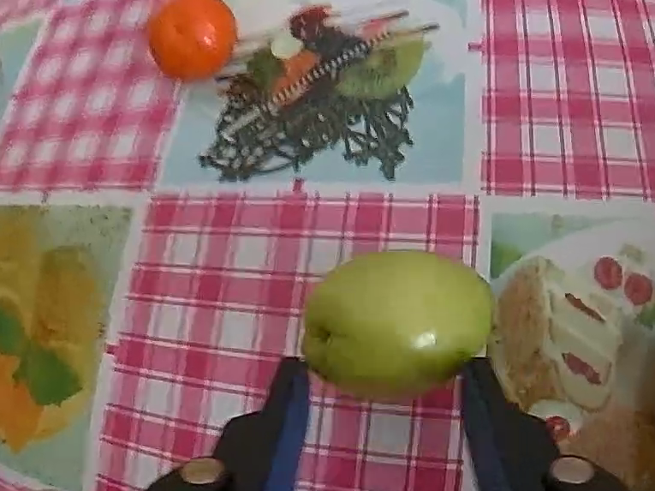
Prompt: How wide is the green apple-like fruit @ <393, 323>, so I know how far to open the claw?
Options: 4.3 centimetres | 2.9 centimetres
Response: 4.3 centimetres

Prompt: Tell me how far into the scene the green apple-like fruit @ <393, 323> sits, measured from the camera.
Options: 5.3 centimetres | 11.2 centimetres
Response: 11.2 centimetres

